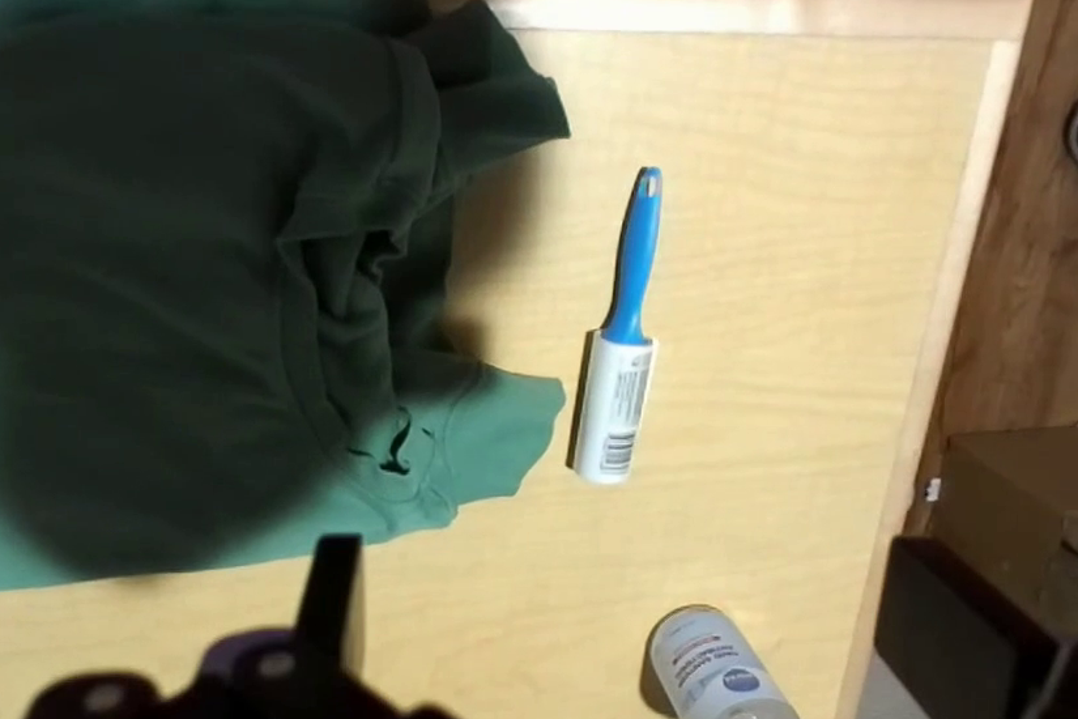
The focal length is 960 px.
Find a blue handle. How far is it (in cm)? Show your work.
Location: (621, 330)
Opposite edges: (623, 343), (643, 169)
Size in the image = √((643 − 623)² + (343 − 169)²) = 175 px
True size ≈ 8.7 cm
Distance from the camera = focal length × true size ÷ size in the image = 960 × 8.7 ÷ 175 = 47.7 cm
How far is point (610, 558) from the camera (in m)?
0.567
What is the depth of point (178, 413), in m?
0.435
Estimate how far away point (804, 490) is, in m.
0.570
